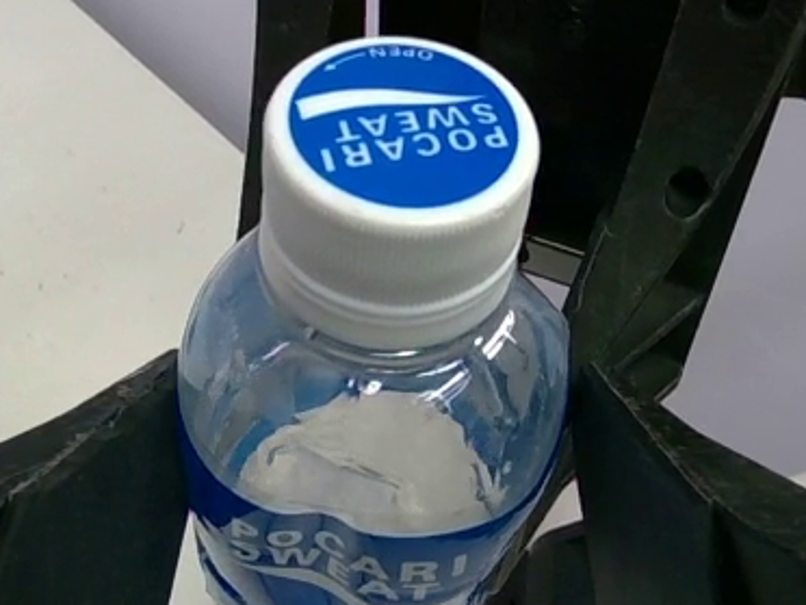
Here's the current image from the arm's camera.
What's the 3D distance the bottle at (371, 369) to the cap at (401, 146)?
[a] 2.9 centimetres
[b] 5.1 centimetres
[a] 2.9 centimetres
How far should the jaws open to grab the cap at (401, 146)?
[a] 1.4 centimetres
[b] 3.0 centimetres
[b] 3.0 centimetres
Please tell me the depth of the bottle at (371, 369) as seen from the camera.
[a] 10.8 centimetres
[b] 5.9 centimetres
[a] 10.8 centimetres
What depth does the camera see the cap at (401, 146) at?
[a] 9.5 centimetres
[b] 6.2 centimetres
[a] 9.5 centimetres
